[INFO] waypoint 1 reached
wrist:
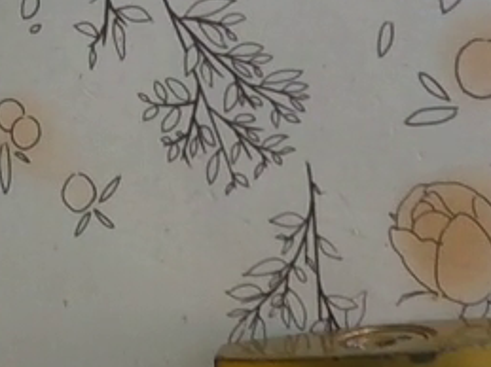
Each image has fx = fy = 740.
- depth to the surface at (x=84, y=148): 117 mm
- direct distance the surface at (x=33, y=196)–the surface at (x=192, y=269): 28 mm
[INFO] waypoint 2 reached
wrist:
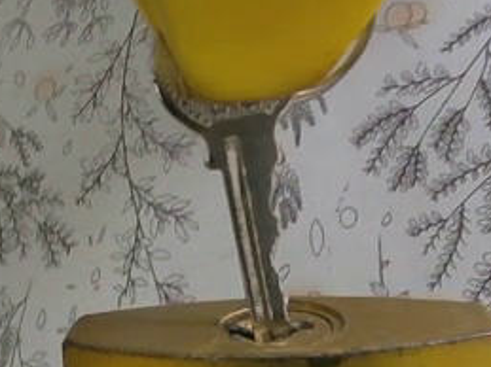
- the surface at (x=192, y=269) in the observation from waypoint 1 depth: 114 mm
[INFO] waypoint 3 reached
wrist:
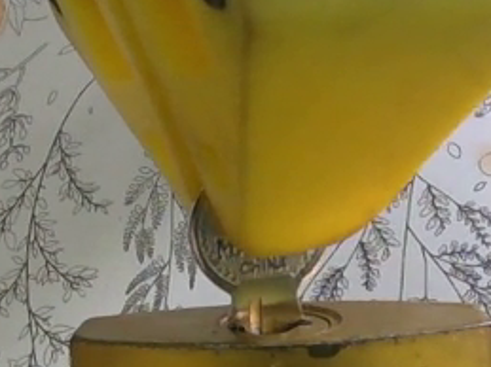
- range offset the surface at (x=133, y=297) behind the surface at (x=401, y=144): 187 mm
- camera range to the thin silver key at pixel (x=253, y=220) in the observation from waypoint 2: 82 mm
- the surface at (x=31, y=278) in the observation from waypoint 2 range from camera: 256 mm
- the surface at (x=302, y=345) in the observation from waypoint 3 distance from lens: 75 mm
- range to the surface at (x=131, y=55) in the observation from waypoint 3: 73 mm
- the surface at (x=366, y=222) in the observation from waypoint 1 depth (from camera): 111 mm
